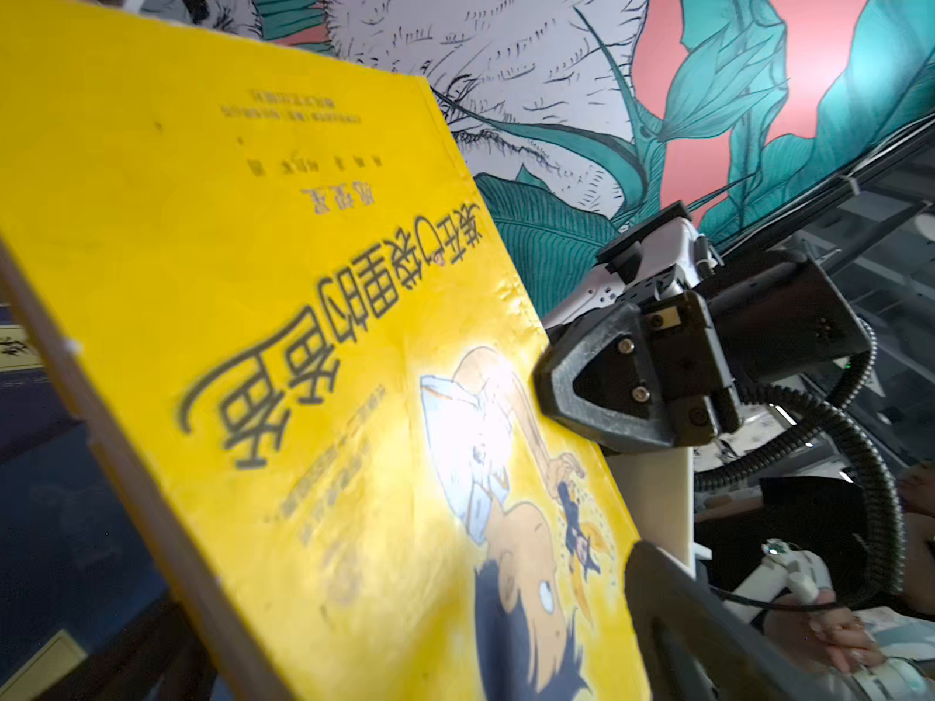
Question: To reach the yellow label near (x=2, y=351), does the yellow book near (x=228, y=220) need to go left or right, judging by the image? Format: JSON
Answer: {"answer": "left"}

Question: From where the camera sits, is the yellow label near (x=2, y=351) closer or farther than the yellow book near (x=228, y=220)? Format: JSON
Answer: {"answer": "farther"}

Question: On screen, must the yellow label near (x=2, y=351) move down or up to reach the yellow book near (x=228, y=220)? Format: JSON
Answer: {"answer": "up"}

